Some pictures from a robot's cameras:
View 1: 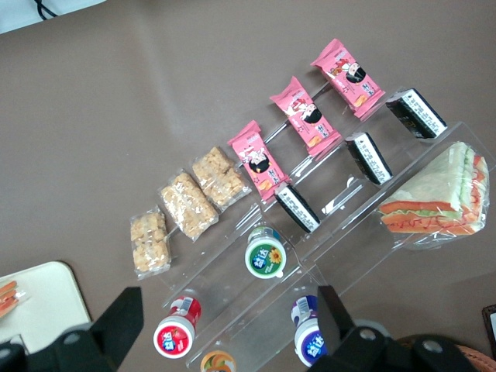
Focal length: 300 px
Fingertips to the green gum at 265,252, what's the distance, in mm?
Roughly 248 millimeters.

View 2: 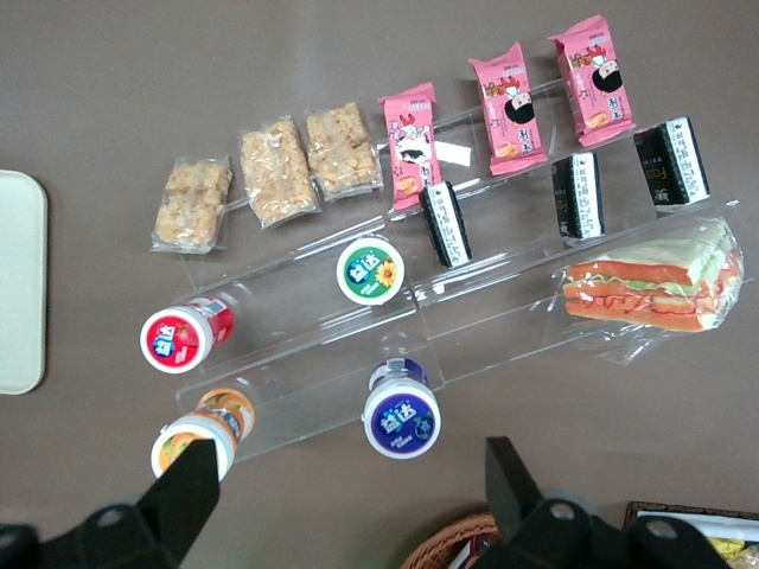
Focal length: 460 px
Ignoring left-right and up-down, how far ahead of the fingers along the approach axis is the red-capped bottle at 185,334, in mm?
Roughly 223 millimeters.

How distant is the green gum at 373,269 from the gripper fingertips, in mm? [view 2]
Roughly 229 millimeters.

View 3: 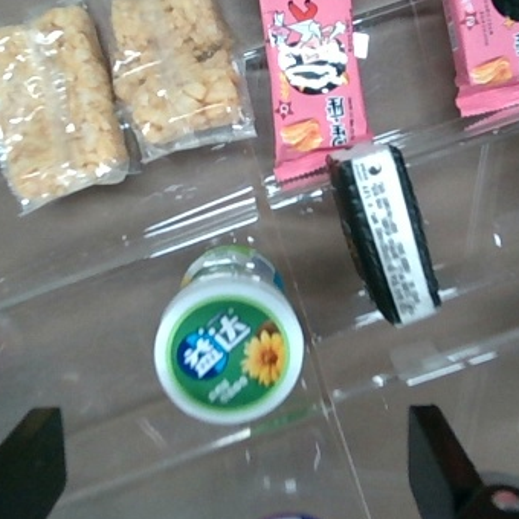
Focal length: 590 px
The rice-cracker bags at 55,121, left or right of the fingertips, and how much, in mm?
117 millimeters left.

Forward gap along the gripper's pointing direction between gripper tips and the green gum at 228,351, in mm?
Roughly 61 millimeters.

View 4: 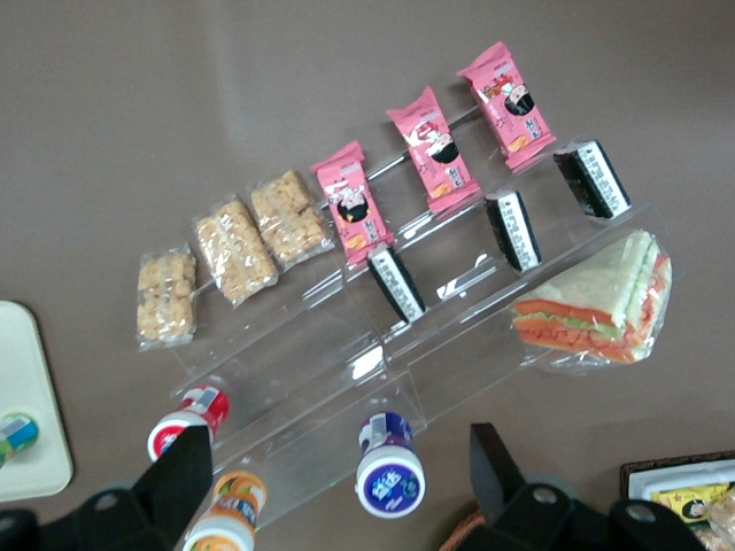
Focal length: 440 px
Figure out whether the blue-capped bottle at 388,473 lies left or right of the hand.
Right.

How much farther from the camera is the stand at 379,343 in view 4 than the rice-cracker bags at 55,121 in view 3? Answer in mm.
238 millimeters.

